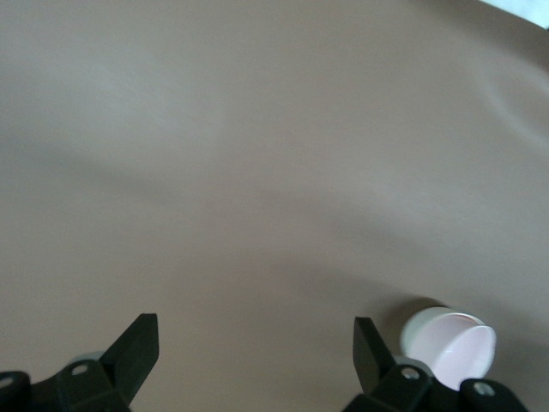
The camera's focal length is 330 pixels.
In the wrist camera view, aligning the jaws with the white bowl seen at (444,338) takes a move of 0.22 meters to the right and 0.12 meters down.
Measured along the approach axis, the fingertips are short of the white bowl by 0.23 meters.
